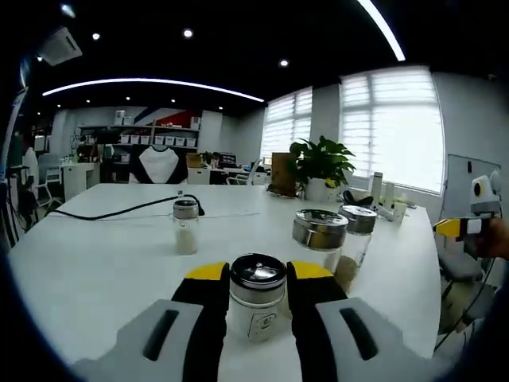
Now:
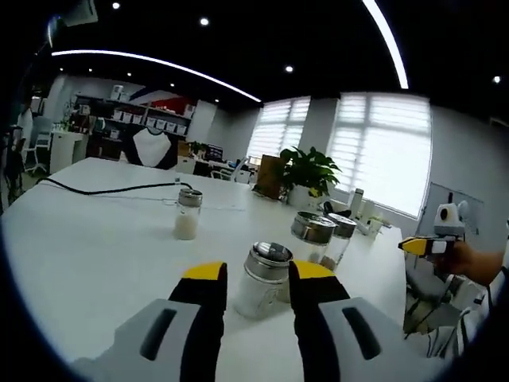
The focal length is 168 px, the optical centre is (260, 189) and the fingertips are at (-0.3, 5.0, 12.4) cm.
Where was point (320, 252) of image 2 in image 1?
[333, 257]
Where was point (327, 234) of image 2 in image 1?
[337, 236]
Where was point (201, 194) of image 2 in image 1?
[195, 204]
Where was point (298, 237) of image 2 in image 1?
[301, 244]
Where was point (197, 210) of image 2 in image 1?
[195, 221]
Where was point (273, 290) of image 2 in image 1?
[265, 314]
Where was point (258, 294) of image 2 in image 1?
[250, 319]
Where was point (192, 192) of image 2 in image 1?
[186, 203]
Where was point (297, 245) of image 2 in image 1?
[301, 253]
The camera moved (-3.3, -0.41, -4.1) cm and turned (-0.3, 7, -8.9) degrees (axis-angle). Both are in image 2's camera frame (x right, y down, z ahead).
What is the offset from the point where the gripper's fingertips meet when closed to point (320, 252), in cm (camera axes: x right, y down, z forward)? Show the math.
In image 1: (333, 257)
Lens distortion: large, but it has little effect on this depth
With the camera's turn undone = (333, 257) rotated by (0.3, -7, 8.9) degrees = (299, 262)
Shift in x = 299 − 320 = -21 px
Pixels from centre = 299 − 260 = 39 px
Depth = (focal length × move right − pixels from centre × move ahead) ÷ shift = (168 × (-3.3) − 39 × (-4.1)) ÷ (-21) = (-554.4 − (-159.9)) ÷ (-21) = -394.5 ÷ (-21) = 18.8 cm
Right of the camera ≈ 7.5 cm
Down from the camera ≈ 7.9 cm
From the fingertips = (right, down, depth) − fingertips = (7.5, 7.9, 18.8) − (-0.3, 5.0, 12.4) = (7.8, 2.9, 6.4) cm
Would the fingertips close on that exact spot? no
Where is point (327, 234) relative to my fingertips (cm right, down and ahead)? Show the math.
In image 1: (337, 236)
Lens distortion: small
With the camera's turn undone = (337, 236) rotated by (0.3, -7, 8.9) degrees = (306, 242)
Shift in x = 306 − 327 = -21 px
Pixels from centre = 306 − 260 = 46 px
Depth = (focal length × move right − pixels from centre × move ahead) ÷ shift = (168 × (-3.3) − 46 × (-4.1)) ÷ (-21) = (-554.4 − (-188.6)) ÷ (-21) = -365.8 ÷ (-21) = 17.4 cm
Right of the camera ≈ 7.6 cm
Down from the camera ≈ 5.1 cm
From the fingertips = (right, down, depth) − fingertips = (7.6, 5.1, 17.4) − (-0.3, 5.0, 12.4) = (7.9, 0.1, 5.0) cm
Would the fingertips close on that exact spot? no
